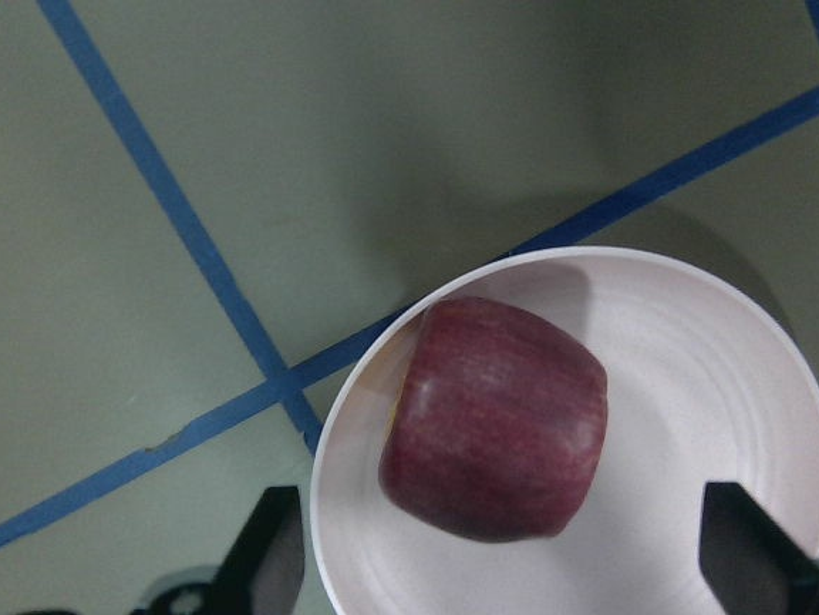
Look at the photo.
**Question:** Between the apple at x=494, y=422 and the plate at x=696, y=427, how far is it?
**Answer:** 116 mm

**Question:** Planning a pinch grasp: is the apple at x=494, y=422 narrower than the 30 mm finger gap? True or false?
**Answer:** false

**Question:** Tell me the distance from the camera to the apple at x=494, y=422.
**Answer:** 187 mm

